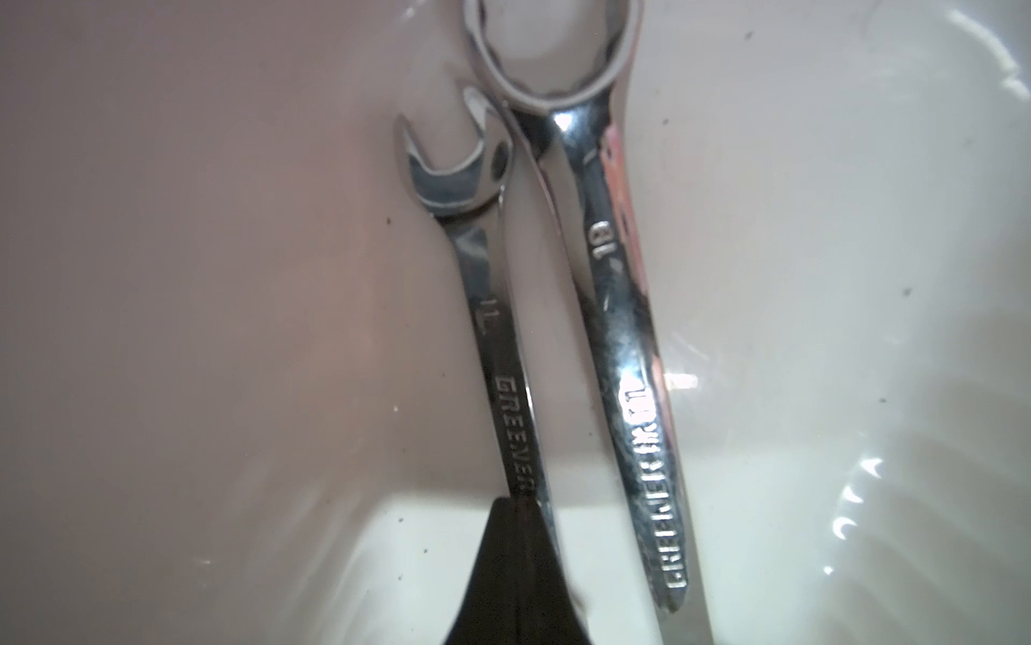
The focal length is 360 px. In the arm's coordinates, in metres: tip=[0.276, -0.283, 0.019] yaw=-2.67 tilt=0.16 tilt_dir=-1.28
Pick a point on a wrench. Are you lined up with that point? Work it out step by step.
Wrench: at (567, 124)
Spot straight below the gripper: (515, 501)
Gap right in the picture ≈ 0.009 m
Gap up in the picture ≈ 0.088 m
Picture right, in the arm's axes = (cos(yaw), sin(yaw)) = (cos(-2.67), sin(-2.67)) = (-0.891, -0.454)
Picture up, in the arm's axes = (-sin(yaw), cos(yaw)) = (0.454, -0.891)
Move = gap right * picture right + gap up * picture up = 0.009 * (-0.891, -0.454) + 0.088 * (0.454, -0.891) = (0.032, -0.082) m
New position = tip + move = (0.276, -0.283) + (0.032, -0.082) = (0.308, -0.365) m
Length of the move = sqrt(0.032^2 + (-0.082)^2) = 0.088 m
Lined up (within 0.02 m)? 0.088 >= 0.02, so no
